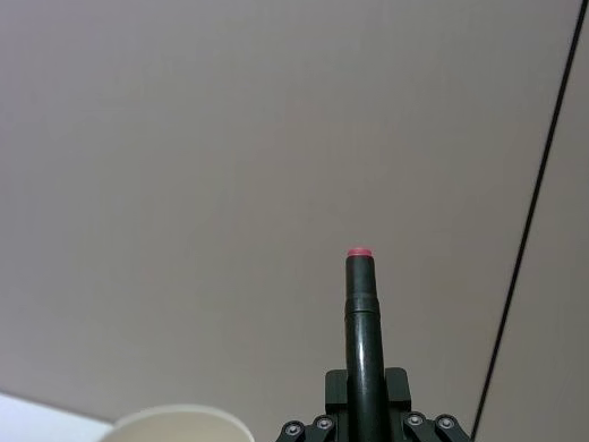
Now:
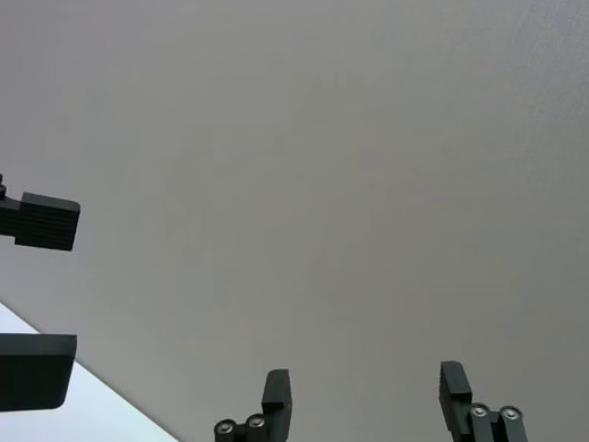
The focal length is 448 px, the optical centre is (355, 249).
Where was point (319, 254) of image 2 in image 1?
[131, 243]
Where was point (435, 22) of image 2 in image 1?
[154, 41]
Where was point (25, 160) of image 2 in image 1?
out of view
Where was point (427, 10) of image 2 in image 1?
[145, 31]
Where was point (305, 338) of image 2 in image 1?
[143, 308]
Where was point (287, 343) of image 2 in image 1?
[131, 316]
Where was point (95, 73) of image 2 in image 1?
out of view
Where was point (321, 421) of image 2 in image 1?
[175, 363]
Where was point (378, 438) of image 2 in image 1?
[217, 361]
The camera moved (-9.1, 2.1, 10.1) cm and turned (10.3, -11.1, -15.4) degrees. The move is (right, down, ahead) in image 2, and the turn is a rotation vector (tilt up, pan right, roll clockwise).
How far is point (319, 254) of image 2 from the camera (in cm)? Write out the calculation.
Same point in image 1: (131, 243)
Lens distortion: small
With the camera's turn undone = (131, 243) rotated by (-10.3, 11.1, 15.4) degrees = (228, 277)
Shift in x = 228 - 319 = -91 px
Pixels from centre = 228 - 355 = -127 px
Depth = (focal length * move right - pixels from centre * move ahead) / shift = (448 * (-9.1) - (-127) * 10.1) / (-91) = (-4076.8 - (-1282.7)) / (-91) = -2794.1 / (-91) = 30.7 cm
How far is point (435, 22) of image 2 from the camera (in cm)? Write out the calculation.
Same point in image 1: (154, 41)
Lens distortion: small
With the camera's turn undone = (154, 41) rotated by (-10.3, 11.1, 15.4) degrees = (304, 111)
Shift in x = 304 - 435 = -131 px
Pixels from centre = 304 - 355 = -51 px
Depth = (focal length * move right - pixels from centre * move ahead) / shift = (448 * (-9.1) - (-51) * 10.1) / (-131) = (-4076.8 - (-515.1)) / (-131) = -3561.7 / (-131) = 27.2 cm
